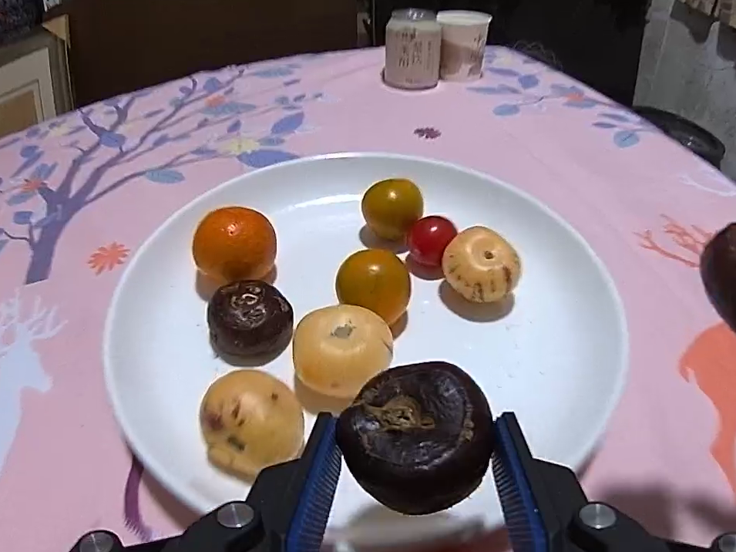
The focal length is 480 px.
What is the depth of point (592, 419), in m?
0.18
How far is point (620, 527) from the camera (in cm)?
7.2
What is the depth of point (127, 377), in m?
0.18
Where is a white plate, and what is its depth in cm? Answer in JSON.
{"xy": [561, 334], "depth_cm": 24.0}
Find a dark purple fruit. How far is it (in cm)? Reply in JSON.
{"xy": [416, 436], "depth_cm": 11.0}
